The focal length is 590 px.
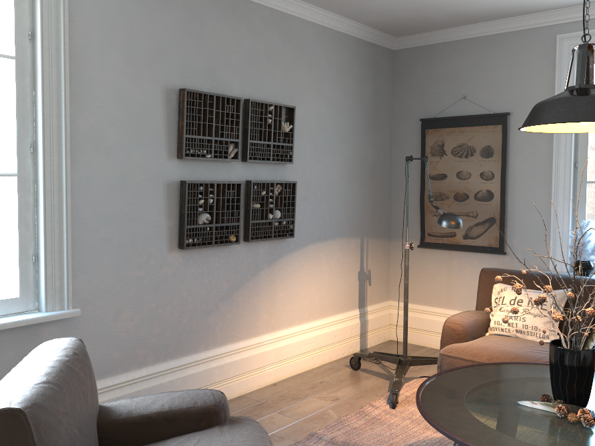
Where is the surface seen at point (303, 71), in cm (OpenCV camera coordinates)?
(5, -113, 440)

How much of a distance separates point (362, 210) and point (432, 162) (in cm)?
73

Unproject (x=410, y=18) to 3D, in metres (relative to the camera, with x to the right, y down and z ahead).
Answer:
(0.89, -1.61, 4.63)

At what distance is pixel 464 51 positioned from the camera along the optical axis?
4.91 metres

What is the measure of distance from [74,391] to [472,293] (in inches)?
144

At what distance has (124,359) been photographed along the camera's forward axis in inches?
131

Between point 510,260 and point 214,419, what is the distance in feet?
10.4

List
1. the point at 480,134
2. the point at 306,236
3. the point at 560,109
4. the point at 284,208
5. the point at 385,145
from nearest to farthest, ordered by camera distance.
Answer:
the point at 560,109, the point at 284,208, the point at 306,236, the point at 480,134, the point at 385,145

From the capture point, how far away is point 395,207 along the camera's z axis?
5.41m

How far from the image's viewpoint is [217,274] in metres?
3.84

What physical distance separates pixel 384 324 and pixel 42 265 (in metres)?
3.25

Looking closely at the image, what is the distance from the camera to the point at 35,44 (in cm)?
289

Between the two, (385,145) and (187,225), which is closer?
(187,225)

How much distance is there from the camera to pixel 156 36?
11.1 ft

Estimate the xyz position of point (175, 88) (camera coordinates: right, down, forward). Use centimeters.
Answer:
(-72, -80, 351)

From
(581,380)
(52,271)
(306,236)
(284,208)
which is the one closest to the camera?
(581,380)

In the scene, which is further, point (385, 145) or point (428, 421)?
point (385, 145)

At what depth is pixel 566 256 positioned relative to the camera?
4.45m

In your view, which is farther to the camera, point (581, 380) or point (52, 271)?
point (52, 271)

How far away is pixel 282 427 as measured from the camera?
3479mm

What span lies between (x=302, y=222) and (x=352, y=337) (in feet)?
3.86

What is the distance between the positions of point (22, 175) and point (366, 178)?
2.96 m

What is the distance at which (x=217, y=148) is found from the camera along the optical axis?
3.71m
